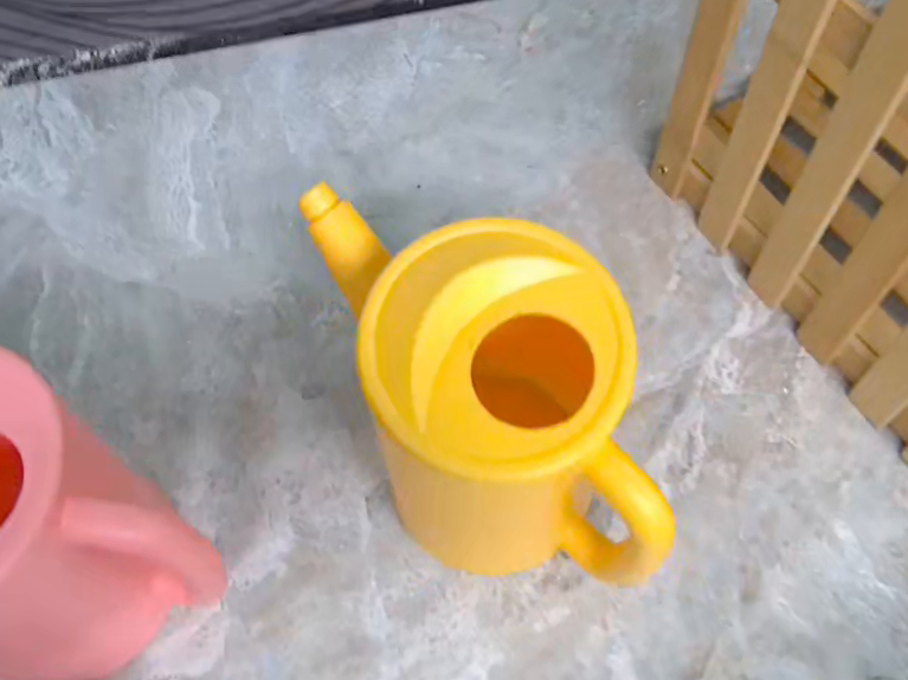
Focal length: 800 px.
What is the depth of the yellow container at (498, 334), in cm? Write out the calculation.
True size ≈ 8.9 cm
Edge pixels: (376, 417), (634, 334)
Size in pixels = sqrt((634 - 376)^2 + (417 - 334)^2) = 271 px
Depth = focal length * true size / size in pixels = 800 * 8.9 / 271 = 26.3 cm
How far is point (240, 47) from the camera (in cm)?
48.6
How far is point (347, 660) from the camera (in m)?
0.336
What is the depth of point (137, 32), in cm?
50.8
